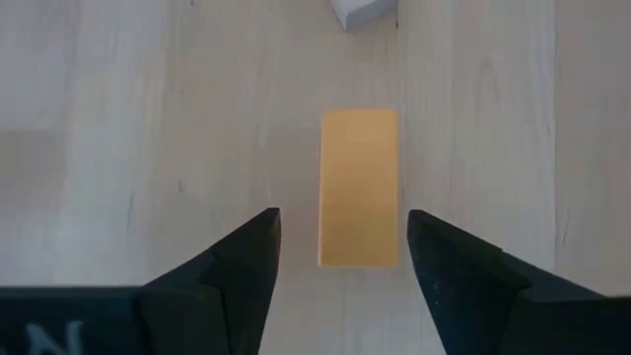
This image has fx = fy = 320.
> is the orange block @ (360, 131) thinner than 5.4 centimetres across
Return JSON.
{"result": true}
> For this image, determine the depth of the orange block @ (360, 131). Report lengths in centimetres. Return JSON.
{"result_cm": 12.1}
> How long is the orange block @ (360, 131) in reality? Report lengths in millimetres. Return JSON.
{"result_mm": 58}
